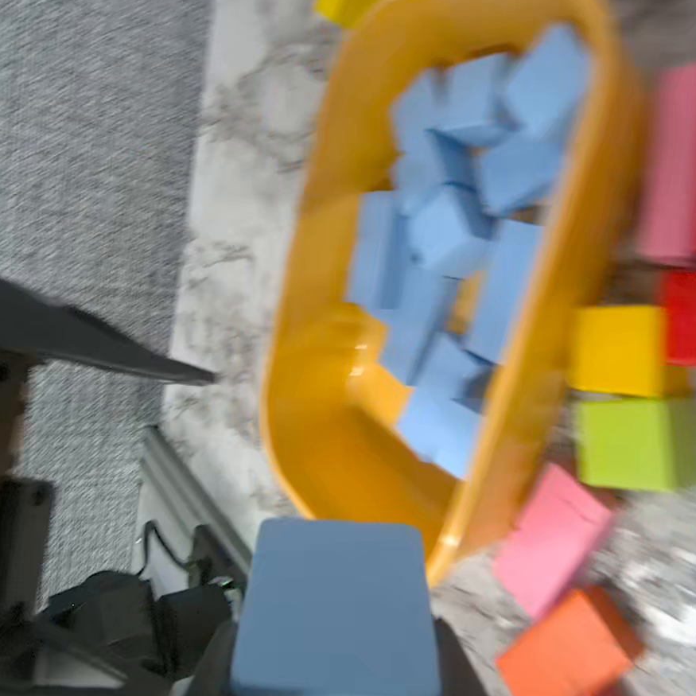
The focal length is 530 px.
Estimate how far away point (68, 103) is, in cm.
61.6
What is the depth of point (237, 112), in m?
0.540
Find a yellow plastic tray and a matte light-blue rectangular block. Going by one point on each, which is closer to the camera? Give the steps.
Yellow plastic tray: at (351, 476), depth ≈ 32.6 cm
Matte light-blue rectangular block: at (522, 165), depth ≈ 24.0 cm
Comparison: 24.0 < 32.6
Closer: matte light-blue rectangular block
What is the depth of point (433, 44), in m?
0.266
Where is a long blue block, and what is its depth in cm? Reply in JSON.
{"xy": [474, 122], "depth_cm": 24.7}
